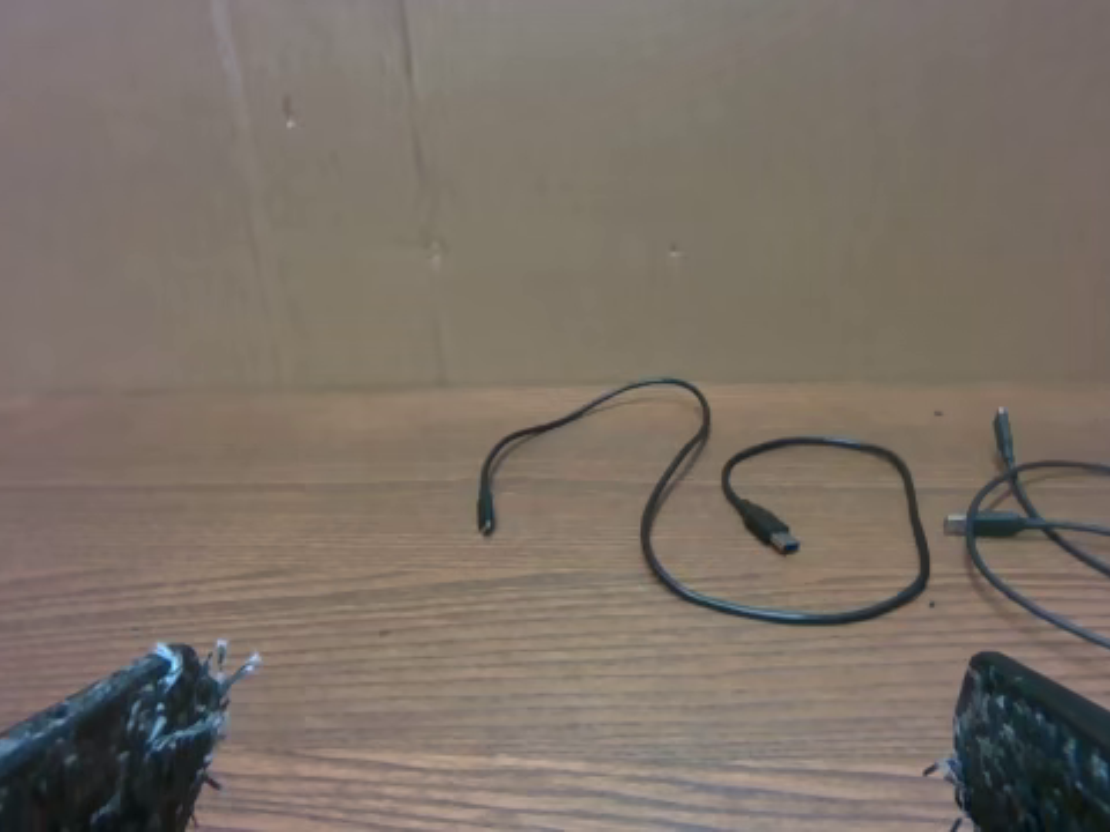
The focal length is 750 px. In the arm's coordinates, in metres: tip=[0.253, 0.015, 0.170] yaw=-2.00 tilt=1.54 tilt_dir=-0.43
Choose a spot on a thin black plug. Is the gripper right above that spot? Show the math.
Thin black plug: pixel (764, 523)
Going straight down, the gripper lands: below the image
Gap right in the image ≈ 0.086 m
Gap up in the image ≈ 0.285 m
Image right, in the arm's axes = (cos(yaw), sin(yaw)) = (cos(-2.00), sin(-2.00)) = (-0.416, -0.909)
Image up, in the arm's axes = (-sin(yaw), cos(yaw)) = (0.909, -0.416)
Move = gap right × image right + gap up × image up = 0.086 × (-0.416, -0.909) + 0.285 × (0.909, -0.416) = (0.223, -0.197) m
Goal = tip + move = (0.253, 0.015) + (0.223, -0.197) = (0.476, -0.182) m
Distance to move = √(0.223² + (-0.197)²) = 0.298 m
Lined up (within 0.02 m)? 0.298 ≥ 0.02, so no
